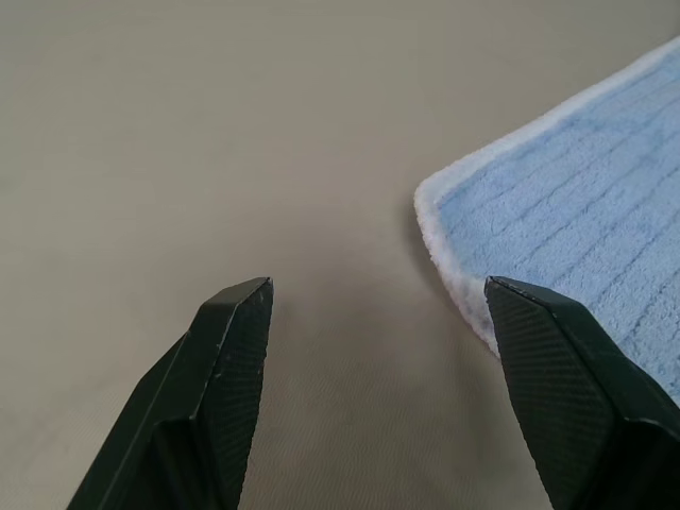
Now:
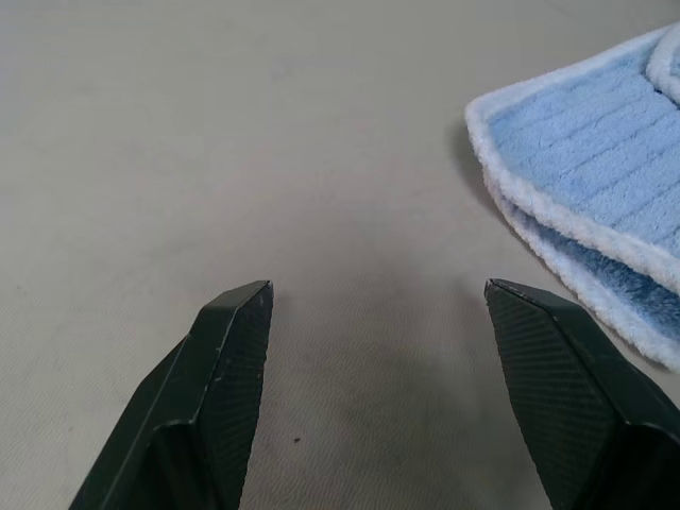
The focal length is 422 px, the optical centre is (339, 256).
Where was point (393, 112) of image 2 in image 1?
[339, 191]
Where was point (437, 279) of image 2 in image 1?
[390, 395]
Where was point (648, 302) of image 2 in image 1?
hidden
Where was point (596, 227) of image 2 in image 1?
hidden
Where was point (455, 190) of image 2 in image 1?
[407, 281]
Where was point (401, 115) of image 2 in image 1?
[347, 195]
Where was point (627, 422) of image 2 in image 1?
on the gripper
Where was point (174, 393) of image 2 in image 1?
on the gripper
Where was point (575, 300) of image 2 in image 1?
hidden
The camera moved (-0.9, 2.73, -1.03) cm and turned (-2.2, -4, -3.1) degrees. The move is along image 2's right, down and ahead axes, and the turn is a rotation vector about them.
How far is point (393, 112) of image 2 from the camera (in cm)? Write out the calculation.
In image 1: (339, 191)
Lens distortion: small
Corrected for the turn = (339, 191) rotated by (2.2, 4, 3.1) degrees = (373, 175)
Disparity in y = 175 − 112 = 63 px
Pixels from centre = 175 − 256 = -81 px
Depth = (focal length × move down − pixels from centre × move ahead) / disparity = (422 × 2.73 − (-81) × (-1.03)) / 63 = (1152.06 − 83.43) / 63 = 1068.63 / 63 = 17.0 cm
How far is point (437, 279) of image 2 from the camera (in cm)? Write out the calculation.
In image 1: (390, 395)
Lens distortion: small
Corrected for the turn = (390, 395) rotated by (2.2, 4, 3.1) degrees = (412, 382)
Disparity in y = 382 − 279 = 103 px
Pixels from centre = 382 − 256 = 126 px
Depth = (focal length × move down − pixels from centre × move ahead) / disparity = (422 × 2.73 − 126 × (-1.03)) / 103 = (1152.06 − (-129.78)) / 103 = 1281.84 / 103 = 12.4 cm
